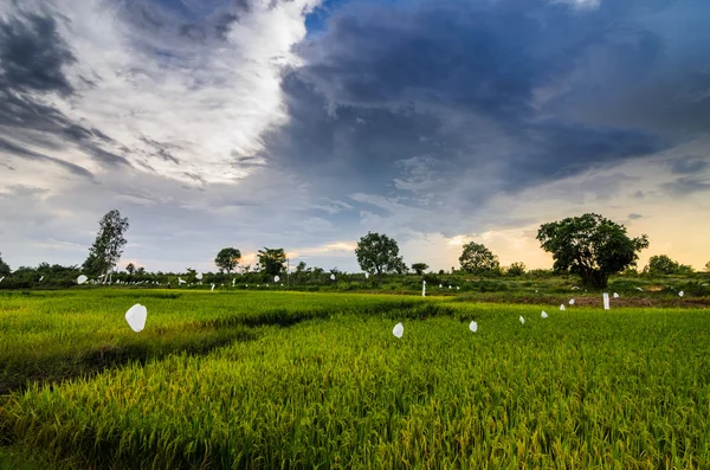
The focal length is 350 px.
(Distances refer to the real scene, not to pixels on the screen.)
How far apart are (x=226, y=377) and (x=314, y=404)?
1.60 m

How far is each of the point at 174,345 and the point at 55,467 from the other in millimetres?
3962

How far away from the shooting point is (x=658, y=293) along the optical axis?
22969 millimetres

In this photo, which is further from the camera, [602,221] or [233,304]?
[602,221]

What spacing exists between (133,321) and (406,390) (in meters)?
3.81

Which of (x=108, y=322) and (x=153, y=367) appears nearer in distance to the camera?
(x=153, y=367)

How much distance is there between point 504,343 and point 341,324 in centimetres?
436

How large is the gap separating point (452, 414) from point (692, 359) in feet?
13.7

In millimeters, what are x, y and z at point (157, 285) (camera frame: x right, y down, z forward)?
(-20894, 5396, 37062)

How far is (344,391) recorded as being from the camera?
12.1 feet

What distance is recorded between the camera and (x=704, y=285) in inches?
893

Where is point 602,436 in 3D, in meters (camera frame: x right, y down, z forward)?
(1.89, 1.54, 2.67)

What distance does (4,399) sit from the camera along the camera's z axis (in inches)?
148

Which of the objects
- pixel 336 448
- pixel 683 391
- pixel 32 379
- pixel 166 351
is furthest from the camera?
pixel 166 351

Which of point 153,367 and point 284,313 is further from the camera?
point 284,313

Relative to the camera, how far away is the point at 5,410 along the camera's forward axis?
3.37 m

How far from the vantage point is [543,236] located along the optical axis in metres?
33.3

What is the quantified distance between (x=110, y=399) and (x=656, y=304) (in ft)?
75.1

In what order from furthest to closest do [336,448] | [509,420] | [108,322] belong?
[108,322] → [509,420] → [336,448]

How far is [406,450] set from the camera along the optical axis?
2498 mm

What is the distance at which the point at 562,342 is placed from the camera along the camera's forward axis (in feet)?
21.2

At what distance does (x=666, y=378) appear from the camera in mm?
4055

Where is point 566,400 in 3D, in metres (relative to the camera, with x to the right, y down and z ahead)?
(2.01, 1.57, 3.32)
